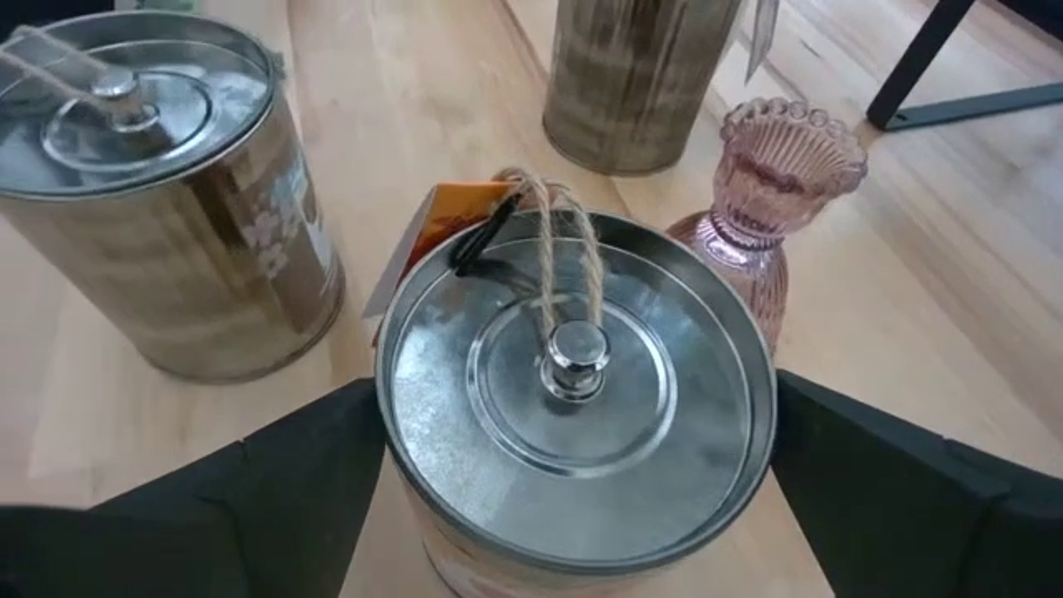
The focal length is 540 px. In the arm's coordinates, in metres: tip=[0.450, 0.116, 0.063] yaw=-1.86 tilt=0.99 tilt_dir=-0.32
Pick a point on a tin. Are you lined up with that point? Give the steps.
Tin: pixel (577, 391)
Spot straight below the gripper: (579, 393)
Gap right in the image ≈ -0.002 m
Gap up in the image ≈ -0.004 m
Image right, in the arm's axes = (cos(yaw), sin(yaw)) = (cos(-1.86), sin(-1.86)) = (-0.285, -0.958)
Image up, in the arm's axes = (-sin(yaw), cos(yaw)) = (0.958, -0.285)
Move = gap right × image right + gap up × image up = -0.002 × (-0.285, -0.958) + (-0.004) × (0.958, -0.285) = (-0.003, 0.003) m
New position = tip + move = (0.450, 0.116) + (-0.003, 0.003) = (0.447, 0.119) m
Distance to move = √((-0.003)² + 0.003²) = 0.004 m
Lined up (within 0.02 m)? 0.004 < 0.02, so yes
